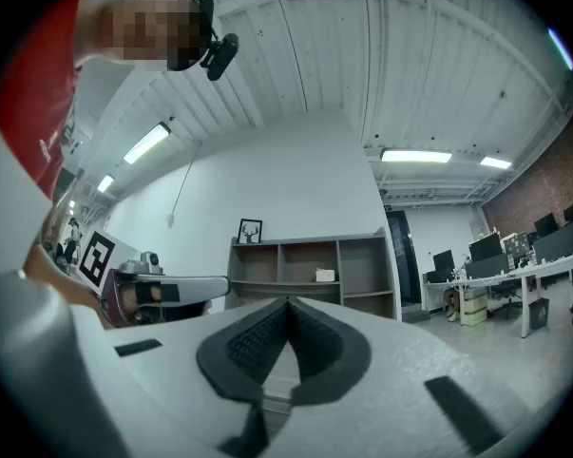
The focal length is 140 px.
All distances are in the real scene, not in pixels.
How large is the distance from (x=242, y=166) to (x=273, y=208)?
63.0cm

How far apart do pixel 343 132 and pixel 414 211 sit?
11.587ft

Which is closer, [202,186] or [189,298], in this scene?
[189,298]

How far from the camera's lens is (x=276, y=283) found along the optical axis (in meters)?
0.701

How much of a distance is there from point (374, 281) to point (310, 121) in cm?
165.6

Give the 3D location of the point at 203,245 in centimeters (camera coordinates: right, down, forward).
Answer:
(-68.2, 13.8, 108.2)

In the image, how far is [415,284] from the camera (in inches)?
103.69

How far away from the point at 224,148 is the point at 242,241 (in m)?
1.335

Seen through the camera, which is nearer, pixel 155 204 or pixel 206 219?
pixel 206 219

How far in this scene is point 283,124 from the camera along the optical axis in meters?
1.439

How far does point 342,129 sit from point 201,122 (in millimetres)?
1838

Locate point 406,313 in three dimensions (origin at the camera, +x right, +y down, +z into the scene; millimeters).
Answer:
(2706, 1916, 2393)

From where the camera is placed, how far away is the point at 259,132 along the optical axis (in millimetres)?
1488

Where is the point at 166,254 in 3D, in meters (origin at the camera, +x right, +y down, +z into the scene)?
(-1.203, 0.255, 1.184)

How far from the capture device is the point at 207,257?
1030 mm

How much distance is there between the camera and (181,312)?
5.27 inches

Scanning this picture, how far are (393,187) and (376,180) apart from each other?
0.490m

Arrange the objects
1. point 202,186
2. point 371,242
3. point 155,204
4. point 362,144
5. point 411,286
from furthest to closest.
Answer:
point 411,286
point 362,144
point 155,204
point 202,186
point 371,242

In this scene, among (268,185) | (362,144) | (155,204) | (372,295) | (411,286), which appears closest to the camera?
(372,295)

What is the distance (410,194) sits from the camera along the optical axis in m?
2.787

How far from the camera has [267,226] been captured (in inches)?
39.00

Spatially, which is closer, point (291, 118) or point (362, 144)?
point (291, 118)

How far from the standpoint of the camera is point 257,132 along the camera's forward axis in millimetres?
1496
